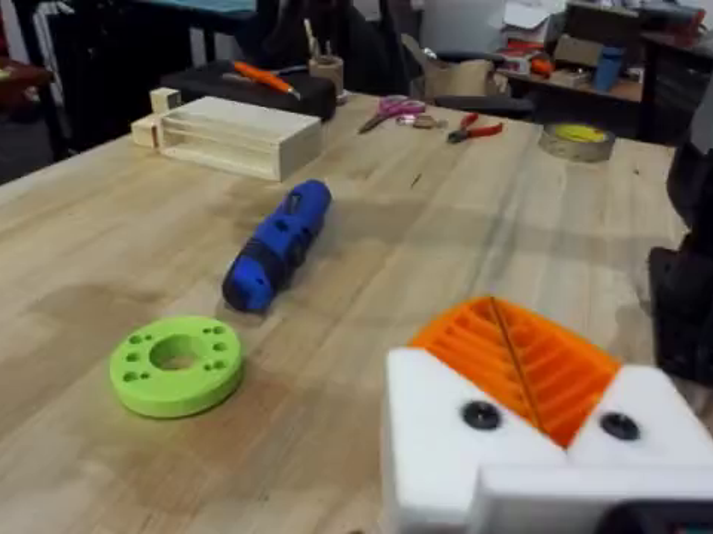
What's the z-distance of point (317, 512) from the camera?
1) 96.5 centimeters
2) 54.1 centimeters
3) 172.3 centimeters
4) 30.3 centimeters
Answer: 4
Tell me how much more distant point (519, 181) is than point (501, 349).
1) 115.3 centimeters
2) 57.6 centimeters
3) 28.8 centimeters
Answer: 2
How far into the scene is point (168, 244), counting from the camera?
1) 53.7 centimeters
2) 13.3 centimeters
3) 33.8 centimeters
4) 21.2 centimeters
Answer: 1
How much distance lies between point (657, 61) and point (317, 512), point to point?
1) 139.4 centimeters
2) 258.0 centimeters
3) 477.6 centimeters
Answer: 1
